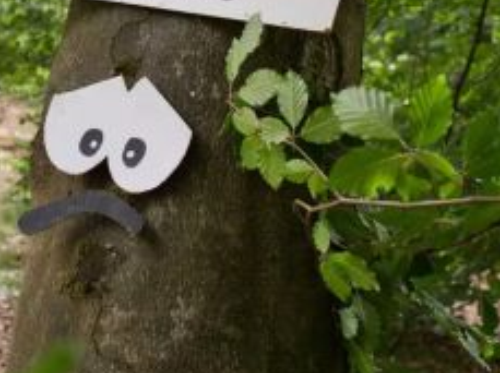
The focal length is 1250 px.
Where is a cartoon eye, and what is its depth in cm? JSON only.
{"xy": [149, 140], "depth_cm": 179.7}
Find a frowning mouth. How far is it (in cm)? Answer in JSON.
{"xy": [81, 206], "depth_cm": 181.5}
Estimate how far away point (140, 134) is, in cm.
180.4
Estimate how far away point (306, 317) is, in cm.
178.4
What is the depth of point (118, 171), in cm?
181.3
